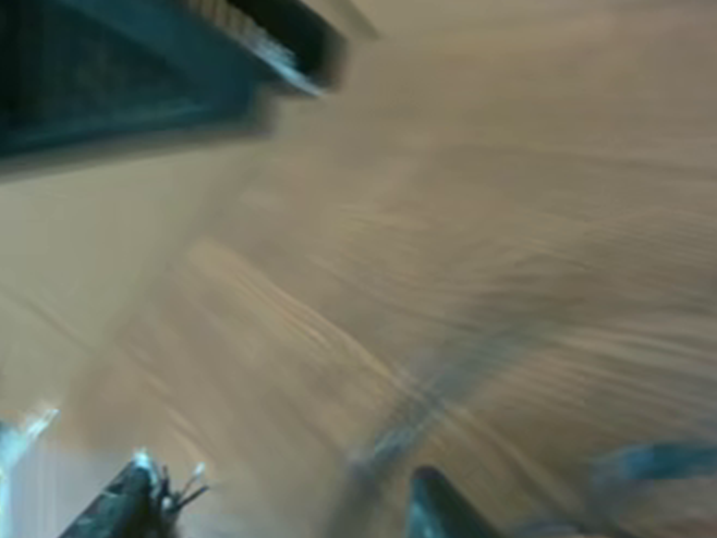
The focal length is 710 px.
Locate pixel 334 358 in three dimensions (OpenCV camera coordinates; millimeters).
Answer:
(-21, 72, 581)

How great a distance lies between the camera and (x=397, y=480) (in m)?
0.46

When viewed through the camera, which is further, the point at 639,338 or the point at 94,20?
the point at 639,338

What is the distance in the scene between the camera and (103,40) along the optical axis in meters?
0.14

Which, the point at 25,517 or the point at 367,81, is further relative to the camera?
the point at 367,81

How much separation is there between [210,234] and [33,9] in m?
0.82

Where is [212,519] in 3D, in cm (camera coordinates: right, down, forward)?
(-11.5, 19.6, 55.2)

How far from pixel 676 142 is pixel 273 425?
0.36 meters

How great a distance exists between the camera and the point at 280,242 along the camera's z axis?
789mm

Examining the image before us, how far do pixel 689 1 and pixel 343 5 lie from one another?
53.2 cm

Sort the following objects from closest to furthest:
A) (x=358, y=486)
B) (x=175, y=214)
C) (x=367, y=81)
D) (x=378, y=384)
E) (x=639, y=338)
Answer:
(x=639, y=338), (x=358, y=486), (x=378, y=384), (x=367, y=81), (x=175, y=214)

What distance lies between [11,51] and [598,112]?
502mm

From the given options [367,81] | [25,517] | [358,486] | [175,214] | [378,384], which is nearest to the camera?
[358,486]

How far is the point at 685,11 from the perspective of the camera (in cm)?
57.2

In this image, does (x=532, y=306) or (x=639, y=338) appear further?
(x=532, y=306)

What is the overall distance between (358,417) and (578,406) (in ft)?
0.55

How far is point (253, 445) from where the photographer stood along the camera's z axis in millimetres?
579

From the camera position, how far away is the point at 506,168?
594 mm

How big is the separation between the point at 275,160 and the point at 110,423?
407mm

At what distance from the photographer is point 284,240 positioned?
785 mm

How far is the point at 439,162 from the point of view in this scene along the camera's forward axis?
67.3cm

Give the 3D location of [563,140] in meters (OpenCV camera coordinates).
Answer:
(0.160, -0.102, 0.569)

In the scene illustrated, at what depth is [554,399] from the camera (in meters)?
0.42
